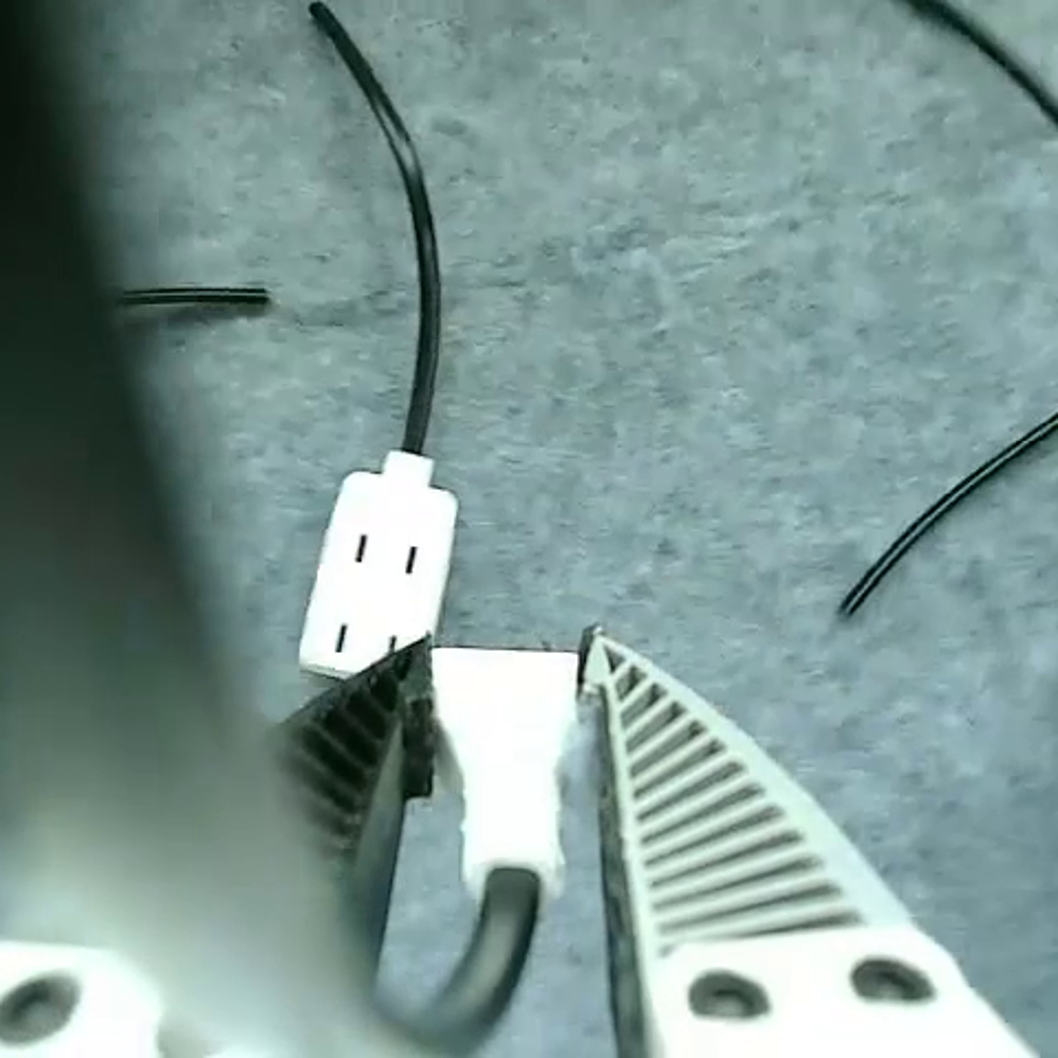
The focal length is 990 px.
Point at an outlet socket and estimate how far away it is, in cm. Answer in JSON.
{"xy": [382, 569], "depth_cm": 23.4}
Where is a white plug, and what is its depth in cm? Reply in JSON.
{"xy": [508, 772], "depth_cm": 11.8}
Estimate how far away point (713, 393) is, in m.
0.259
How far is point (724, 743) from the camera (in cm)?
10.7
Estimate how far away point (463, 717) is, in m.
0.127
